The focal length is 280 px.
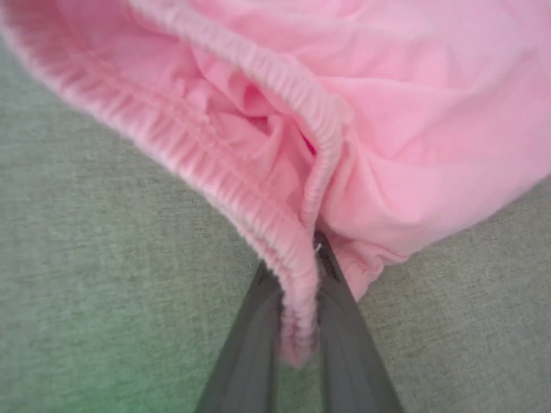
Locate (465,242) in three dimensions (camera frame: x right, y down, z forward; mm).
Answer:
(76, 15, 105)

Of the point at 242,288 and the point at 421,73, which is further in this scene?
the point at 421,73

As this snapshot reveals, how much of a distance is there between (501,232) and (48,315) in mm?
159

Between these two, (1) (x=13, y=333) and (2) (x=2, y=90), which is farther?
(2) (x=2, y=90)

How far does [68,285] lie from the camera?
0.083 metres

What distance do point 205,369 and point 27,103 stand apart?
4.06 inches

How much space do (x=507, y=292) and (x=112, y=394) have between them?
137mm

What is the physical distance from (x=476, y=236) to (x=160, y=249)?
0.117 meters

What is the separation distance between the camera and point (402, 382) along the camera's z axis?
8.9cm

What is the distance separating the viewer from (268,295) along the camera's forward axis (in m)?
0.071

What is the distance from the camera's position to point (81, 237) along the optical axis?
8.7 cm

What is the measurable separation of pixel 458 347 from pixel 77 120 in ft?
0.500

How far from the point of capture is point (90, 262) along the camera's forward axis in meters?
0.085

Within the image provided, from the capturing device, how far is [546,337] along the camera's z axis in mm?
100

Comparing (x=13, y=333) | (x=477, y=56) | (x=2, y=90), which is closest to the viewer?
(x=13, y=333)

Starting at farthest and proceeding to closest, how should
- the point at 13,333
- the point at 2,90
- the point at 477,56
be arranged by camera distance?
the point at 477,56
the point at 2,90
the point at 13,333

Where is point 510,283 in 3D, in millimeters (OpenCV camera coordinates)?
(95, 32, 104)

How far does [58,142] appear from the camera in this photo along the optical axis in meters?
0.096

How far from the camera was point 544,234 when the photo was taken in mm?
113

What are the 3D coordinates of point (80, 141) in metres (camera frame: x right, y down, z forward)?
(-0.062, -0.021, 0.097)

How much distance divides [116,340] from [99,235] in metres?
0.030

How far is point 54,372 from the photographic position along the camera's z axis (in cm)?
7.7

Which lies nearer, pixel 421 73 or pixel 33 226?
pixel 33 226
